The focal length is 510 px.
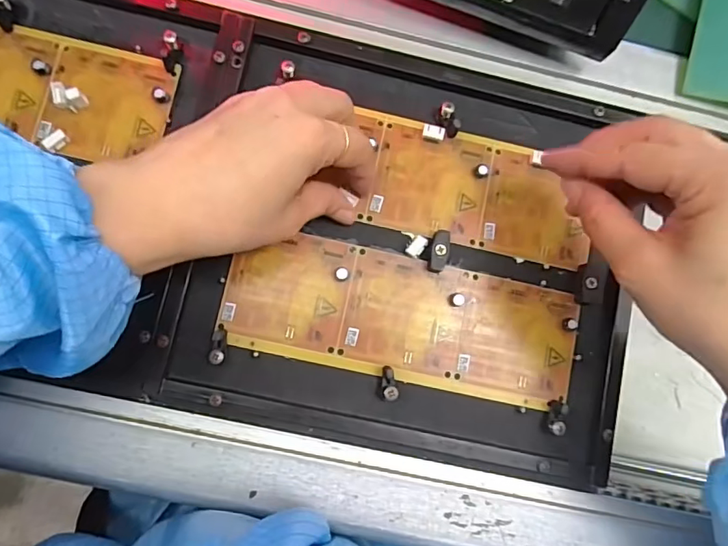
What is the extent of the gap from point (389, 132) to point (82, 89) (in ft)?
0.604

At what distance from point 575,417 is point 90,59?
363 mm

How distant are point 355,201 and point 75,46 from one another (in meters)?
0.193

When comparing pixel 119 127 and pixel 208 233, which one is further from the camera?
pixel 119 127

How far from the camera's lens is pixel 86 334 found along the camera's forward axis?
0.637 ft

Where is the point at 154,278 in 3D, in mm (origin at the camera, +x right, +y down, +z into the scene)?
(-118, 3, 286)

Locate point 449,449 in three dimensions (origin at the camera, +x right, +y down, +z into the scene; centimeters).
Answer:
(5.0, 10.4, 29.9)

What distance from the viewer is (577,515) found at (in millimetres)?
289

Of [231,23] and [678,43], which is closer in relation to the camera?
[231,23]

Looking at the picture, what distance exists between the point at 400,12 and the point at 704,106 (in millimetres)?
208

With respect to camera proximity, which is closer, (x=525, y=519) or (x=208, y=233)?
(x=208, y=233)

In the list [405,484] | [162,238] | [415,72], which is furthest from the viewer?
[415,72]

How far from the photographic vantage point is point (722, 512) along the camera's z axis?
215 millimetres

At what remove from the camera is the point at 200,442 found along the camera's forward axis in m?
0.282

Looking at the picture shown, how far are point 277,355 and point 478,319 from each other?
0.123 metres

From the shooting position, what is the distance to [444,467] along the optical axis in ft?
0.968

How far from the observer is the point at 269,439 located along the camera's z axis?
29.0cm

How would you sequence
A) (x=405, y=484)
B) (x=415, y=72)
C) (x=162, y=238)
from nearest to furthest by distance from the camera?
(x=162, y=238) < (x=405, y=484) < (x=415, y=72)

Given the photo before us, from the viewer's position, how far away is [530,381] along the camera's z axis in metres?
0.309

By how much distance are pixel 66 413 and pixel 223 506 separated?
101 millimetres

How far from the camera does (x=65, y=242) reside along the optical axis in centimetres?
17.6

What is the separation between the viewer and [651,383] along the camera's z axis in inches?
16.56

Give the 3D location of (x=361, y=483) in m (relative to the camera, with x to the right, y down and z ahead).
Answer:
(-0.001, 0.119, 0.287)
